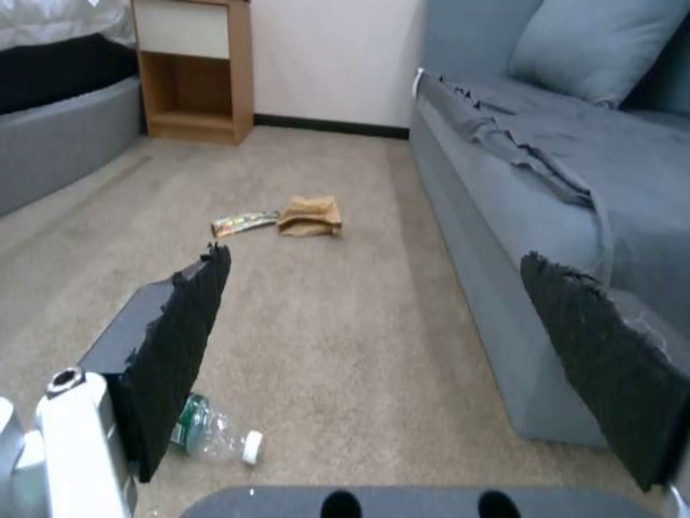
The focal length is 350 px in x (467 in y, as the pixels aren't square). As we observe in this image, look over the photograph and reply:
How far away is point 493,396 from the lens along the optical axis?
2.070ft

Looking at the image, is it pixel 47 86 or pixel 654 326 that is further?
pixel 47 86

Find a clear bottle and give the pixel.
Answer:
(215, 436)

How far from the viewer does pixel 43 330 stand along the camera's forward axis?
64.6 centimetres

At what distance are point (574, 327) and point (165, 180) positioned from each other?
1.323m

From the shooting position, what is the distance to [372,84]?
175.3 cm

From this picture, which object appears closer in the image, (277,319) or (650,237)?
(650,237)

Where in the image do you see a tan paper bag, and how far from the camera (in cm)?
[310,215], 99.1 cm

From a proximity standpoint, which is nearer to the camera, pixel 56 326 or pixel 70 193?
pixel 56 326

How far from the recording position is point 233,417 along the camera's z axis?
55.5 cm

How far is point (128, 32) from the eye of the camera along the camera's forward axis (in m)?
1.405

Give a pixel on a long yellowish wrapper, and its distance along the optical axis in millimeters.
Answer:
(245, 224), 1006 millimeters

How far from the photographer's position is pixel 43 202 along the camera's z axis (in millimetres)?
1015

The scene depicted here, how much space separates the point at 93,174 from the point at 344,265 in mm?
936

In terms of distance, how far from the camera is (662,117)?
91.7 centimetres

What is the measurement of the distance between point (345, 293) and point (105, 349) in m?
0.755

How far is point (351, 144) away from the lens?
170.5 centimetres

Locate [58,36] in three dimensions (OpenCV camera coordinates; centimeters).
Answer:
(-87.3, -51.0, 105.8)

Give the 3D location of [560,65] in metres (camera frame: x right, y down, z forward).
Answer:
(0.707, -0.480, 1.145)
